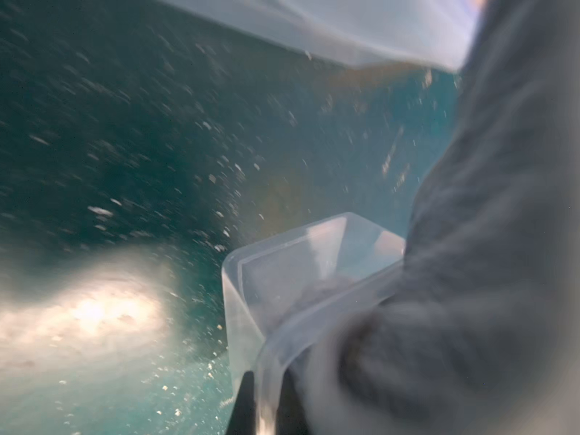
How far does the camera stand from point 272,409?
0.07m

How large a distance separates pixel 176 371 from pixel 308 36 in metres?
0.22

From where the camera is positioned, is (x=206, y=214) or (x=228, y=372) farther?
(x=228, y=372)

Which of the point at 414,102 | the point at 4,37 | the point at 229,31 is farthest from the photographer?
the point at 414,102

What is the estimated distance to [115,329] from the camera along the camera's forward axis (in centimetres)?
11.3

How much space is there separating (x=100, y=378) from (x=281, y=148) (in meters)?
0.16

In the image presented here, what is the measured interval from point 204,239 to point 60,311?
7.2cm

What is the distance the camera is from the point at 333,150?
0.675 feet

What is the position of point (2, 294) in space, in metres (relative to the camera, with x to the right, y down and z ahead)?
(-0.112, 0.028, 0.081)

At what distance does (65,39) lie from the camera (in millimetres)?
82

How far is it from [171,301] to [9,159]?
9.1cm

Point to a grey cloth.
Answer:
(484, 244)

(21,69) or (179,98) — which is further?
(179,98)

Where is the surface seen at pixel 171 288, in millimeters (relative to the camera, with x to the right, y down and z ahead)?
(-69, 38, 131)

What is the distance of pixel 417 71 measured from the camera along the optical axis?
0.27m

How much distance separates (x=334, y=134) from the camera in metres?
0.20

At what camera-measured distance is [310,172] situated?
193 millimetres

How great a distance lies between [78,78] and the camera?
0.09 meters
